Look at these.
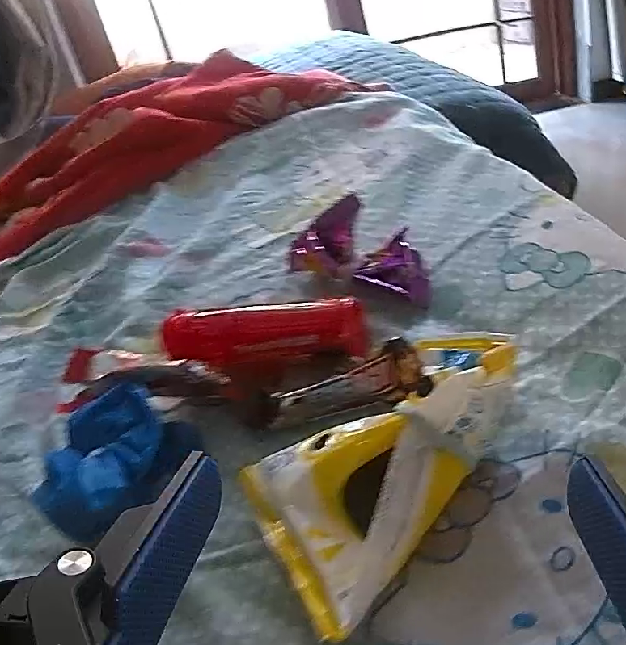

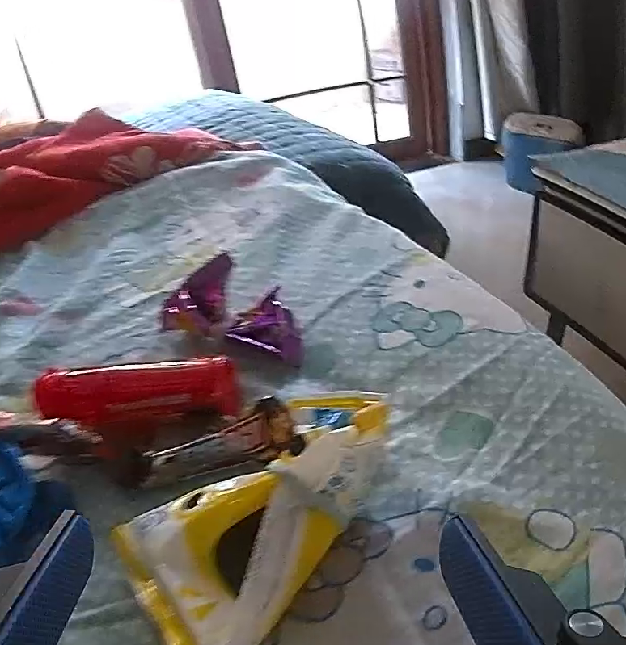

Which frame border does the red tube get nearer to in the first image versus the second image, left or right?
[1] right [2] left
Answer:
[1]
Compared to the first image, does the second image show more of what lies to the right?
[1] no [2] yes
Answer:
[2]
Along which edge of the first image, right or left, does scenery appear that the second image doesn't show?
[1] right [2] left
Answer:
[2]
